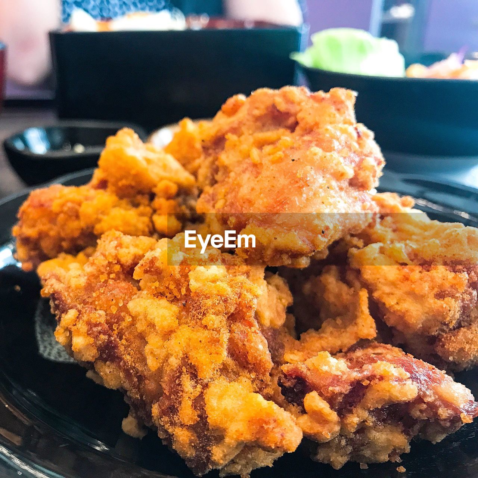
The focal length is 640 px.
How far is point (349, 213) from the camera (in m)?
0.203
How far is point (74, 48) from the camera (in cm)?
40.2
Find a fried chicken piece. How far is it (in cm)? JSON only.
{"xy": [180, 344], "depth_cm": 18.8}
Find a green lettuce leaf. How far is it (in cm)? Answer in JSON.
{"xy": [353, 53], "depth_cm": 41.1}
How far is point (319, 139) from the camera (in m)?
0.211
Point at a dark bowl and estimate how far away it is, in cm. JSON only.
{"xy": [166, 70], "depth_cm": 42.6}
